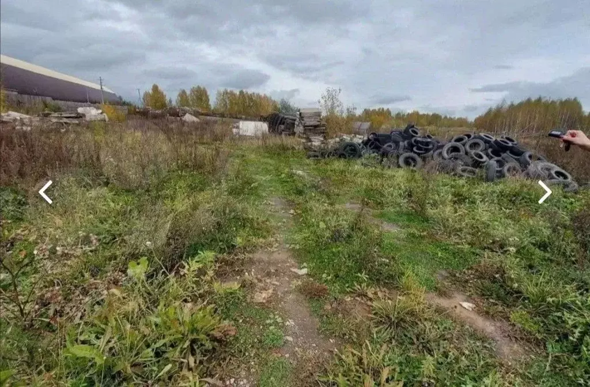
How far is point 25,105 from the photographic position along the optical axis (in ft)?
53.7

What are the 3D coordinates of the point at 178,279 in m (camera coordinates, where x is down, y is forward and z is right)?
(0.87, 3.05, -1.18)

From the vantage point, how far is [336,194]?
632 cm

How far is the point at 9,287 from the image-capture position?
271 centimetres

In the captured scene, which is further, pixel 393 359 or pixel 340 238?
pixel 340 238

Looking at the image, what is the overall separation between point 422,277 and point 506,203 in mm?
3689

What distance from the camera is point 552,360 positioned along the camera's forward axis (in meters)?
2.36

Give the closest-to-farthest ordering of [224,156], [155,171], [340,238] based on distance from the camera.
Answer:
[340,238], [155,171], [224,156]

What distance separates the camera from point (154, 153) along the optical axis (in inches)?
266

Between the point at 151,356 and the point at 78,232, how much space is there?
2243 millimetres

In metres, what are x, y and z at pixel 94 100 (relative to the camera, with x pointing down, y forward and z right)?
(-11.69, 37.81, -25.15)

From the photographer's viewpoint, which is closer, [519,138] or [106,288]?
[106,288]

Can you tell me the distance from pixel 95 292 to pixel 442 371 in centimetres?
288

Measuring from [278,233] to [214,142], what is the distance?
894 centimetres

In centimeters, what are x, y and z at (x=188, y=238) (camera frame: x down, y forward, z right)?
(53, 357, -127)

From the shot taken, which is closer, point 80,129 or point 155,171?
point 155,171

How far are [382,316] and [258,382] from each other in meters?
1.19

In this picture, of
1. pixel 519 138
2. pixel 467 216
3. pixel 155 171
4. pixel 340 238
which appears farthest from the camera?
pixel 519 138

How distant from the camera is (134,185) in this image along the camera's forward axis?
5391 millimetres

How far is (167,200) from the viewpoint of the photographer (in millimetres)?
4852

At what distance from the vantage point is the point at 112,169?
5730 millimetres

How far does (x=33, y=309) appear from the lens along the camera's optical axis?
98.2 inches

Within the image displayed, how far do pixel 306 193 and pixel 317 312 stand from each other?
356cm
